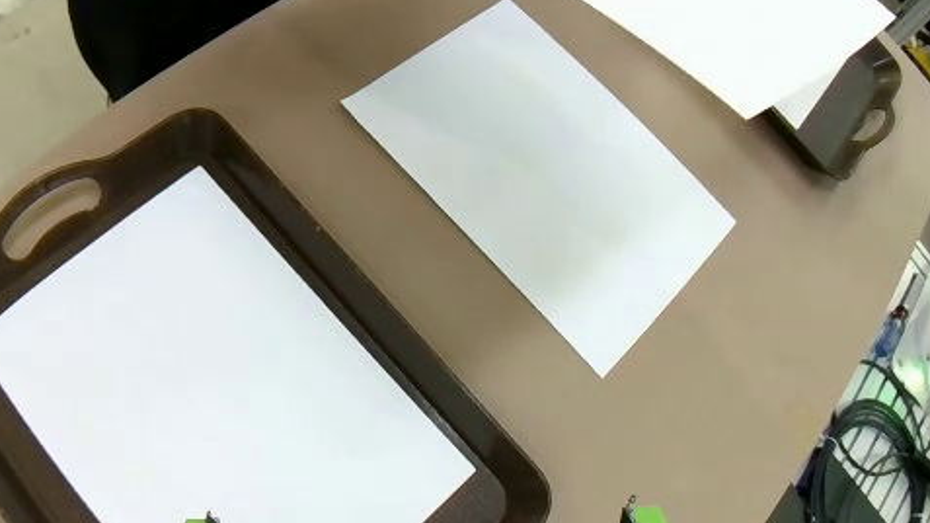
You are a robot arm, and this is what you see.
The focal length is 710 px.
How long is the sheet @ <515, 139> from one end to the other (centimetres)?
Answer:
29.4 cm.
